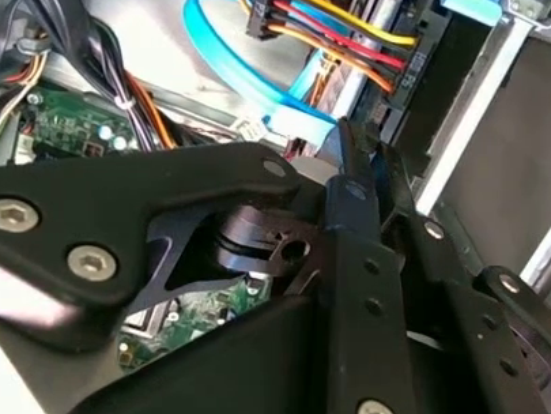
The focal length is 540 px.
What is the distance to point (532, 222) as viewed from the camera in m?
0.217

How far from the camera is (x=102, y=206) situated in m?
0.083

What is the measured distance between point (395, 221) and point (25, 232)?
0.082m

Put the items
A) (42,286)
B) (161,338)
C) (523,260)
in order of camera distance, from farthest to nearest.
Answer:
(161,338)
(523,260)
(42,286)

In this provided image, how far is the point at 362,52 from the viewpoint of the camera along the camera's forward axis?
157 mm

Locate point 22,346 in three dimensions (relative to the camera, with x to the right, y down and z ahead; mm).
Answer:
(-31, 17, 70)

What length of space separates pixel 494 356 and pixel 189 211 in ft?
0.183

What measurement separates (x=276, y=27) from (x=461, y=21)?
0.182 feet

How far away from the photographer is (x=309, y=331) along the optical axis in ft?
0.273

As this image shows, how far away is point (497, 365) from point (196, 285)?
0.057 meters

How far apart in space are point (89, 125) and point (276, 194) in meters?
0.240

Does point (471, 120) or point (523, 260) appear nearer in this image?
point (471, 120)

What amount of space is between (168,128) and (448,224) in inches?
6.35

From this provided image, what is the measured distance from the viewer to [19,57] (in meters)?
0.280

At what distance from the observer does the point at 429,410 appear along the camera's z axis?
0.077 meters

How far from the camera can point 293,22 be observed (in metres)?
0.159

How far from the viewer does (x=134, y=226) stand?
8.2 centimetres

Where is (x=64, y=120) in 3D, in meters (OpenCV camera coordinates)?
(-0.120, -0.050, 0.319)

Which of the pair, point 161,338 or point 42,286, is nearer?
point 42,286

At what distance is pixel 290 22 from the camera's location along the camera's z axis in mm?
160

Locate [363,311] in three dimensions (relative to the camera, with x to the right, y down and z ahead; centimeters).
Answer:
(1.3, 1.6, 8.1)

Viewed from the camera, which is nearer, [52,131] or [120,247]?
[120,247]

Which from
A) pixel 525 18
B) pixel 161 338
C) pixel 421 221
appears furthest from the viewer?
pixel 161 338
